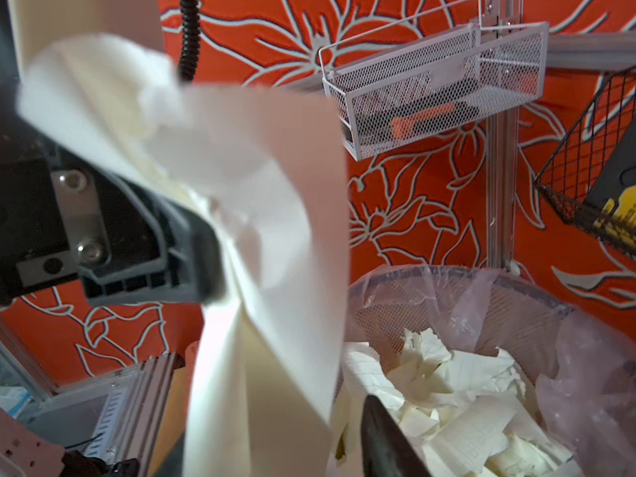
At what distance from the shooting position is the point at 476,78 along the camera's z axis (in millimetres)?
414

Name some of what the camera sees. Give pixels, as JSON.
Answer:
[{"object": "hanging receipt", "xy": [263, 244]}]

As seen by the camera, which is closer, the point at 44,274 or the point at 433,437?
the point at 44,274

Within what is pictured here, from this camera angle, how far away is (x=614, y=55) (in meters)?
0.377

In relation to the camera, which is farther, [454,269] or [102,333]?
[102,333]

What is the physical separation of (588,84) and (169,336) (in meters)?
0.814

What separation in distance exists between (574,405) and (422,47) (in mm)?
462

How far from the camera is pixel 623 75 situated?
1.293 ft

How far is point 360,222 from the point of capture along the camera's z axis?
2.176ft

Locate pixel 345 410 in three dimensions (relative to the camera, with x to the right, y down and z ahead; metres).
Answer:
(0.025, 0.156, 0.332)

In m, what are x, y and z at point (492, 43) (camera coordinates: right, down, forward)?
(0.200, -0.212, 0.395)

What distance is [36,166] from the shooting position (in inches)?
3.65

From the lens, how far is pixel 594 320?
25.3 centimetres

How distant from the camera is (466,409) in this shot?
10.85 inches

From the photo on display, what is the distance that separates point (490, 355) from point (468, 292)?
67 mm

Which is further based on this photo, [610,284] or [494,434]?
[610,284]

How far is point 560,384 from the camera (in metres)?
0.264

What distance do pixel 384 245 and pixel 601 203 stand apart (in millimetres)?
404
